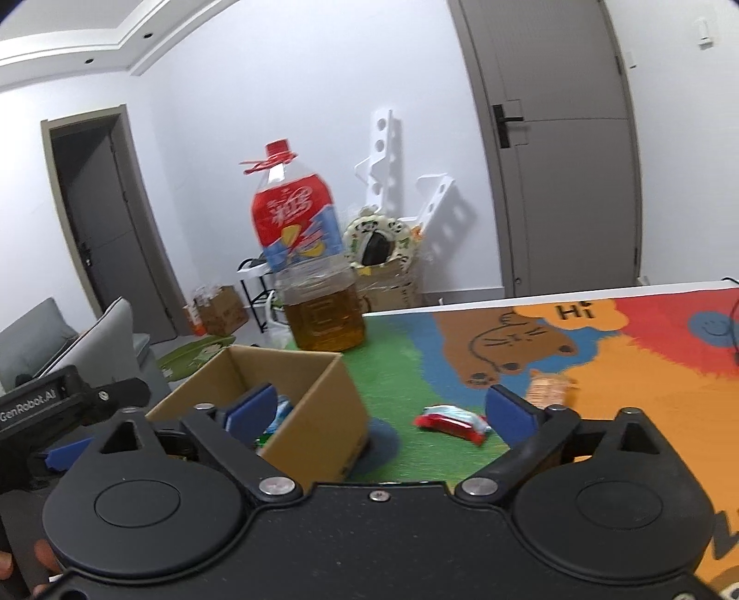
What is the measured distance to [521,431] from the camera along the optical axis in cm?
9.9

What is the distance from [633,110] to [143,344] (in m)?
2.634

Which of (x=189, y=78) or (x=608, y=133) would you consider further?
(x=189, y=78)

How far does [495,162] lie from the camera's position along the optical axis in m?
1.598

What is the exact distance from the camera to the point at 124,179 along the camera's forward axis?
2.025 metres

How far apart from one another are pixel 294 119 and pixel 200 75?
88.4cm

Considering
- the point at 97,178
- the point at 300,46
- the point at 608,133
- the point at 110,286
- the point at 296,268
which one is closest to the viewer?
the point at 296,268

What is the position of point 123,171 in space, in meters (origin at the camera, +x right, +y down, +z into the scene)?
(-2.005, -1.041, 1.996)

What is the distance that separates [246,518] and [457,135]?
1836 millimetres

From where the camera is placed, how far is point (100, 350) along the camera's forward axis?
38.2cm

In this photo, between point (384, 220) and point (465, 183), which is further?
point (465, 183)

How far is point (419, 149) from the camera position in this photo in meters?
1.681

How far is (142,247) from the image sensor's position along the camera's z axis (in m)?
2.278

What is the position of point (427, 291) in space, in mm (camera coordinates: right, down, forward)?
(284, -79, 2057)

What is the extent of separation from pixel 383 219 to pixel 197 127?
1580 millimetres

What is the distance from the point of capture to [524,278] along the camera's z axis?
6.048 feet

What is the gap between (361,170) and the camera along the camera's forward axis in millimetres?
1709

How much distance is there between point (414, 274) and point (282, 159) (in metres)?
1.390

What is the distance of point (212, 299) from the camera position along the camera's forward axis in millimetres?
2308

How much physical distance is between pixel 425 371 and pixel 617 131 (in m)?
1.776

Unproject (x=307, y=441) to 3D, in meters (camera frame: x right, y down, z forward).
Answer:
(-0.049, 0.094, 0.220)

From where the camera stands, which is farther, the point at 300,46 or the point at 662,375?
the point at 300,46

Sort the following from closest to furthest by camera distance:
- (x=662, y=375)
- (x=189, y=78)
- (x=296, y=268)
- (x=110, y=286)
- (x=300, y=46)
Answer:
(x=662, y=375) → (x=296, y=268) → (x=300, y=46) → (x=189, y=78) → (x=110, y=286)
